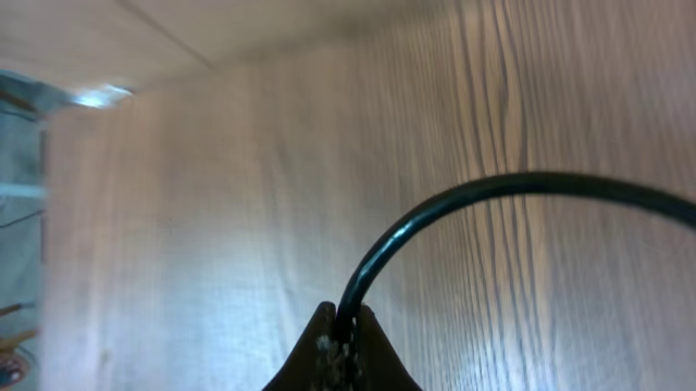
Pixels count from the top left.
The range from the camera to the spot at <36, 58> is 26.6 cm.
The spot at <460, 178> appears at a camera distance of 23.9 cm.
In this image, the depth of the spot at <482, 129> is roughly 23.8 cm.
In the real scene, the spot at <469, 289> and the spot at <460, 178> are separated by 7.3 cm, point to point.
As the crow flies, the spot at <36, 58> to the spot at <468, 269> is 35.2 cm.
